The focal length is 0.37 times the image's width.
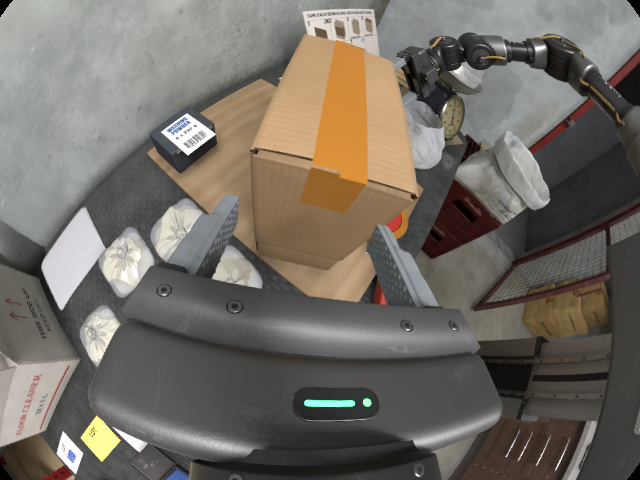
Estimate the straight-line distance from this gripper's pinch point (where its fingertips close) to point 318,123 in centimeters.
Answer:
10.8

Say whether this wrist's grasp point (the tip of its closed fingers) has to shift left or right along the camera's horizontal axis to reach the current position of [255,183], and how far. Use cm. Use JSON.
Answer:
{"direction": "left", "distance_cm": 5.3}

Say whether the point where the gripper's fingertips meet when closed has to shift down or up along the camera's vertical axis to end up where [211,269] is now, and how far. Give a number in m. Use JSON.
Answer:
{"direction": "down", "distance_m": 0.024}

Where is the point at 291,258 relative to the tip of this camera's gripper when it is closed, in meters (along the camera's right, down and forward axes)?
(-0.044, 0.045, 0.273)

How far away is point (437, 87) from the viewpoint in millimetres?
600

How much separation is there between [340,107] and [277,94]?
0.066 metres

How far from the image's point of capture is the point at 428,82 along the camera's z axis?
0.373 meters

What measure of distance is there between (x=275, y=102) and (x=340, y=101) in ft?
0.228

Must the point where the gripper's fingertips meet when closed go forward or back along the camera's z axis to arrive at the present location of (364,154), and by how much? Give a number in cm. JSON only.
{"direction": "forward", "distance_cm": 4.6}

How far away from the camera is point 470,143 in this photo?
110.0 centimetres

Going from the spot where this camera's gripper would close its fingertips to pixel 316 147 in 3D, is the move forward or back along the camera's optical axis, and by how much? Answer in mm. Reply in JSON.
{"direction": "forward", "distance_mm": 36}

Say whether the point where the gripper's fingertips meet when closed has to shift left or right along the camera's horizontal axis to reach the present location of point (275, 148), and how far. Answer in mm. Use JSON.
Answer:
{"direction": "left", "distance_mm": 28}

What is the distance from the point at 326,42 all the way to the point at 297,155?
25.6 centimetres

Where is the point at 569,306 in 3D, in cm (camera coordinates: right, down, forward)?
(198.2, 52.8, 104.8)

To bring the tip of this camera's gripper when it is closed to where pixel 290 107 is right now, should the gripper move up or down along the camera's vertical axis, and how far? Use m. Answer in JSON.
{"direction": "up", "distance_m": 0.116}

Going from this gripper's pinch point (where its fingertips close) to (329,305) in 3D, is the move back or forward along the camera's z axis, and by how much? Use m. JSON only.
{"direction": "back", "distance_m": 0.086}

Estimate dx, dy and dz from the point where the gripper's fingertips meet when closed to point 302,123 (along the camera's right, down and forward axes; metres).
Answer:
(-0.008, -0.095, 0.043)

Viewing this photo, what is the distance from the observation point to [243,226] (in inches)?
17.94

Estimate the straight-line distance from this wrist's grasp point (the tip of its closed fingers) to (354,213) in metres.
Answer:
0.099

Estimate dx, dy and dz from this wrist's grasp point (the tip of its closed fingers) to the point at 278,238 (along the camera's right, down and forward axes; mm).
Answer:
(-53, 9, 191)
